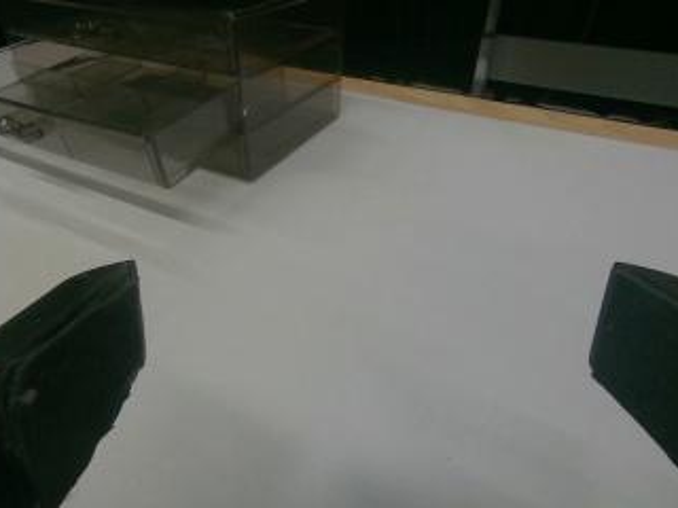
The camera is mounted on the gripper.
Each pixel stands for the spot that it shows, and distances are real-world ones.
Please estimate how far the spot at (634, 229) lies from the spot at (566, 420). Around 6.1 inches.
Please estimate how far the spot at (465, 155) lies from the spot at (306, 464). Around 10.3 inches.
Please estimate how far the spot at (195, 475) lies from the spot at (278, 297). Around 3.6 inches.
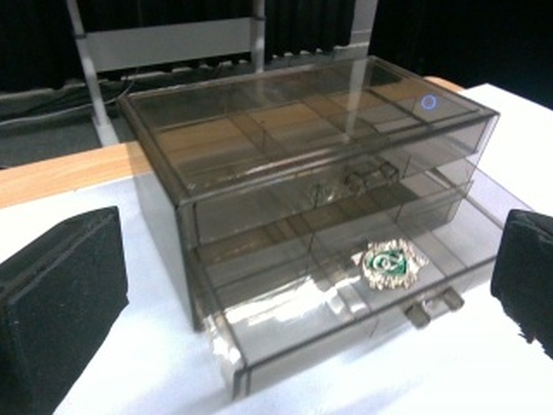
Please estimate how far the spot at (47, 332) lies from the spot at (273, 327). Around 7.5 inches.
Please estimate how far the spot at (11, 94) lies from the spot at (294, 329). Around 87.3 inches.
Please estimate how far the spot at (389, 68) lies from the spot at (505, 206). Around 5.9 inches.
